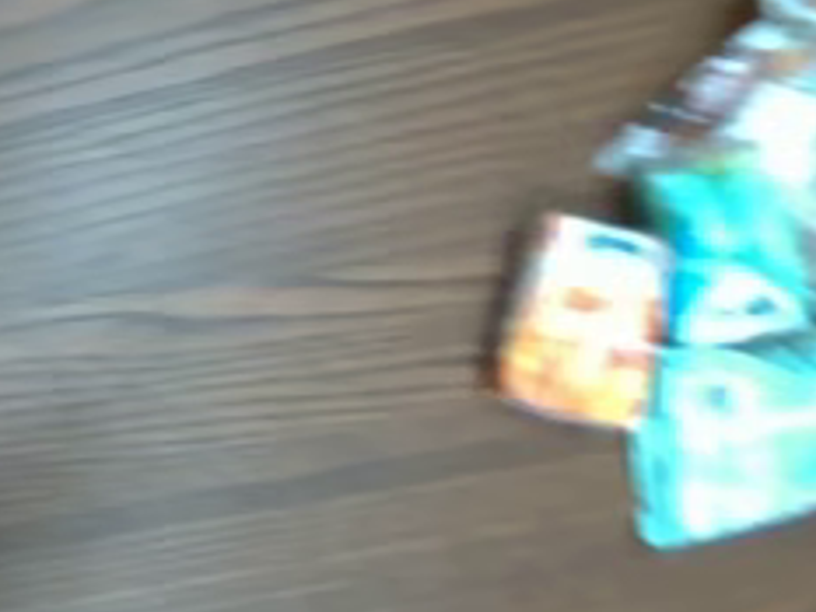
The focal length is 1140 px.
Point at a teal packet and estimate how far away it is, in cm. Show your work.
Location: (786, 431)
Opposite edges: (769, 344), (789, 515)
Span in pixels = sqrt((789 - 769)^2 + (515 - 344)^2) = 172 px
Actual span: about 7.0 cm
Depth = focal length * actual span / span in pixels = 1140 * 7.0 / 172 = 46.4 cm
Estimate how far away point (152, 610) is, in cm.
39.9
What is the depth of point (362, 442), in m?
0.427
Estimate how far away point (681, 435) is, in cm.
44.7
